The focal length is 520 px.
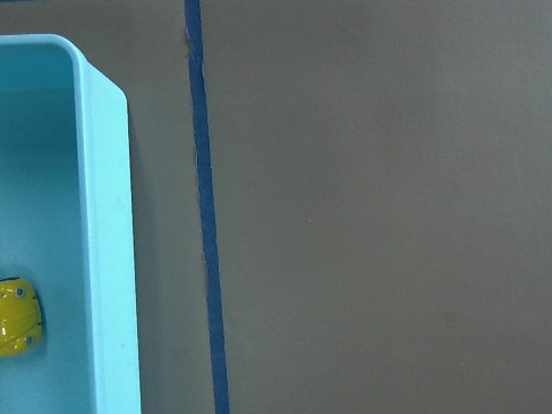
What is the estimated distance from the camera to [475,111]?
351 mm

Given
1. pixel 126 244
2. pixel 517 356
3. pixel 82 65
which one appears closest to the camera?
pixel 82 65

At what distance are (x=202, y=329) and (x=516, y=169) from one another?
0.797ft

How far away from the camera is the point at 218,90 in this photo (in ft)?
1.156

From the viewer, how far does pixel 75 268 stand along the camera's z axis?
1.185ft

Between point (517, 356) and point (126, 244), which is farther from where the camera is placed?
point (517, 356)

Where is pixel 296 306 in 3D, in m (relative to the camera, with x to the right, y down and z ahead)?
(0.014, 0.069, 0.364)

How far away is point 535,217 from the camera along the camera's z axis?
0.357 meters

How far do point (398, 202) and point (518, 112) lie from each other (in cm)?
10.2

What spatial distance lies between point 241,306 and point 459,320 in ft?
0.499

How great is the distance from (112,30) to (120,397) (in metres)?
0.233

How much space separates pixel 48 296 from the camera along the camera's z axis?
0.363 meters

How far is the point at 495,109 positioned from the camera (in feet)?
1.151

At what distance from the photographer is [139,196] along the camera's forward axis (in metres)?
0.359

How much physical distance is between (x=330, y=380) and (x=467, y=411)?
10.0cm

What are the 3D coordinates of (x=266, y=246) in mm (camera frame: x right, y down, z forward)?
(-6, 27, 361)

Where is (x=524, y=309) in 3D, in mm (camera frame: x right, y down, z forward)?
(174, 72, 362)

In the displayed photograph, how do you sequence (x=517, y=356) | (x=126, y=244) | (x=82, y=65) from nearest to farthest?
(x=82, y=65) < (x=126, y=244) < (x=517, y=356)

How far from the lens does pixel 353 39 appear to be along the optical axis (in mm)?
348

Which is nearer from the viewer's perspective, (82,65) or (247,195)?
(82,65)

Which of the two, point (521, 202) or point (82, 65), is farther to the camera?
point (521, 202)

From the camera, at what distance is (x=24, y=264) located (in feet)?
1.189

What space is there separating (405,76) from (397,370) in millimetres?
203
